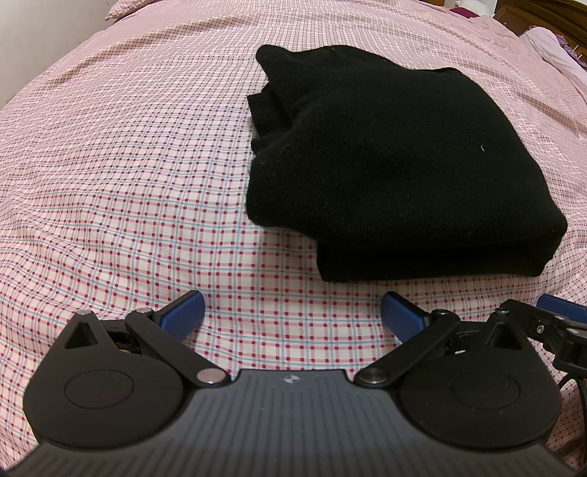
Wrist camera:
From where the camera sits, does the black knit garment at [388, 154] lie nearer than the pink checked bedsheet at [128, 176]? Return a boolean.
true

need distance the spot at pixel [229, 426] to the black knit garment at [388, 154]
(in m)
approximately 0.121 m

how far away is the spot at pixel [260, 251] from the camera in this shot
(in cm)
approximately 14.6 cm

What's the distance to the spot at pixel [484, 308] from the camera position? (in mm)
approximately 135 mm

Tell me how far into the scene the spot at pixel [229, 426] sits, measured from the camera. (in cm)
approximately 4.4 cm

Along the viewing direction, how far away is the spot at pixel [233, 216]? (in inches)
approximately 6.2 in

